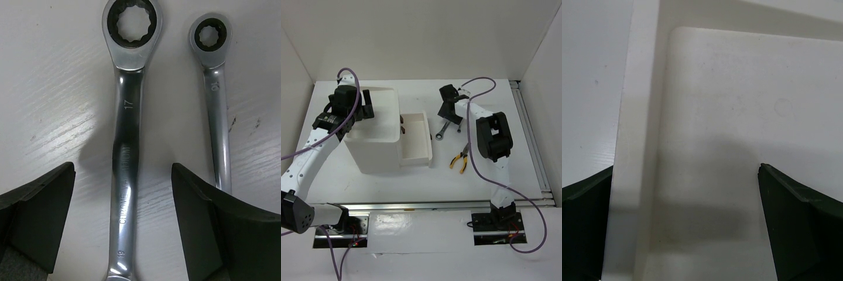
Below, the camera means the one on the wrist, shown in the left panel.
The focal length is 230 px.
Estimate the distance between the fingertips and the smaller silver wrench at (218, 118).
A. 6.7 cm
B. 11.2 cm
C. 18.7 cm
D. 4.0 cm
A. 6.7 cm
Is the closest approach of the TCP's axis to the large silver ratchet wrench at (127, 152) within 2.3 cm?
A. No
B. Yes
B. Yes
